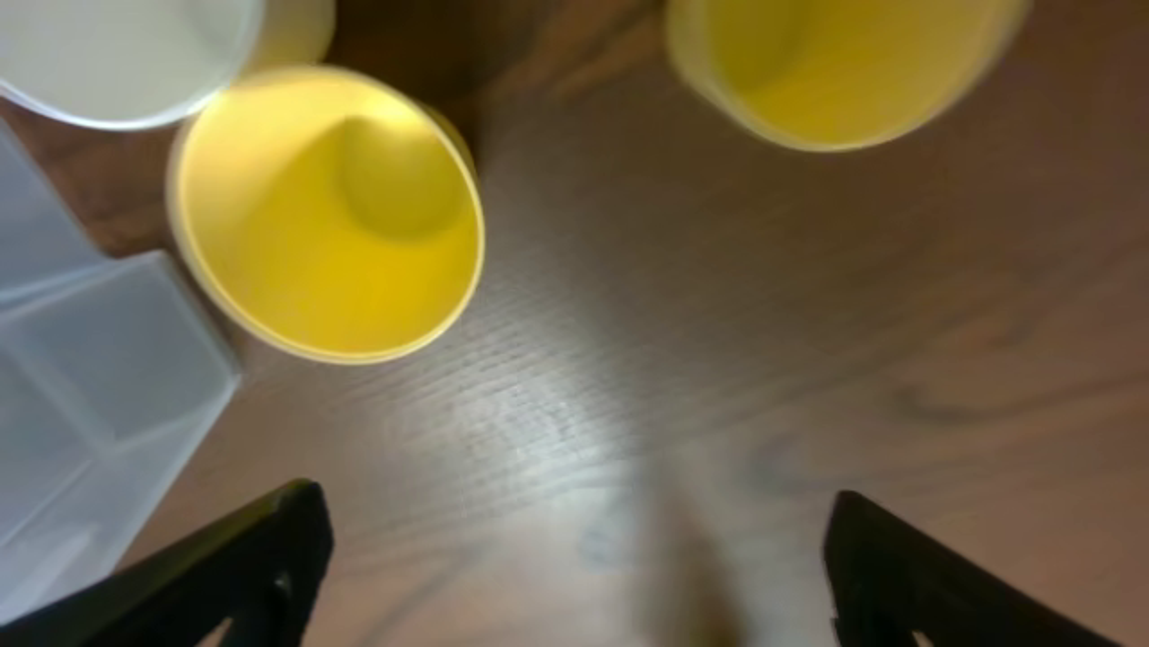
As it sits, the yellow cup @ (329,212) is 8.0 cm tall.
